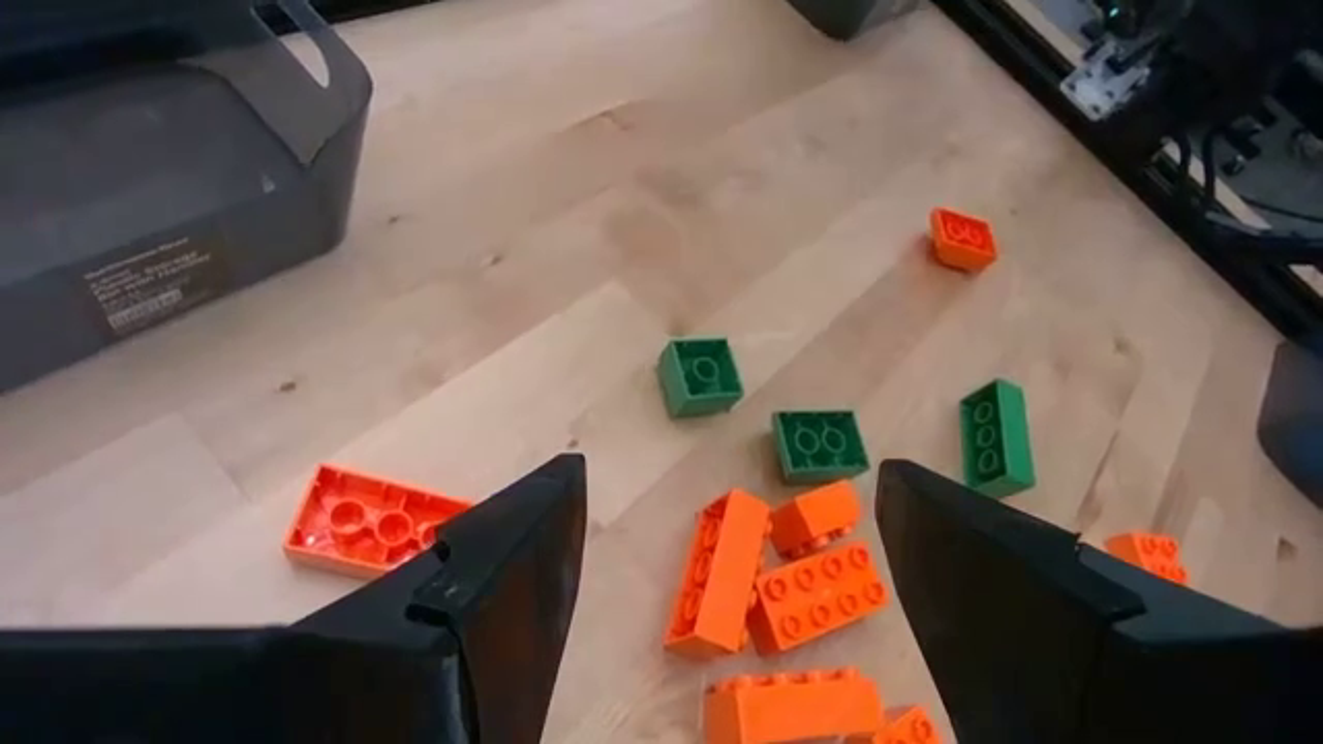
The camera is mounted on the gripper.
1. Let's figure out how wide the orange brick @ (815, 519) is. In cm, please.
2.4 centimetres
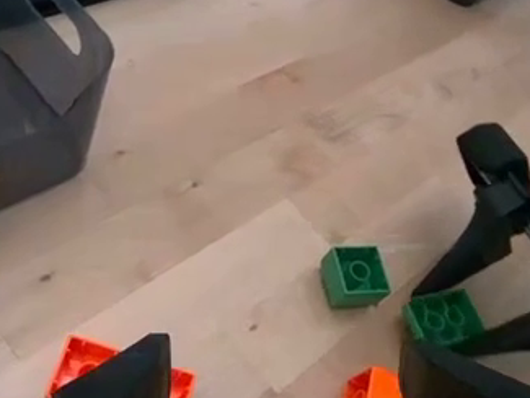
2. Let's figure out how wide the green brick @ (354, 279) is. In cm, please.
3.9 centimetres
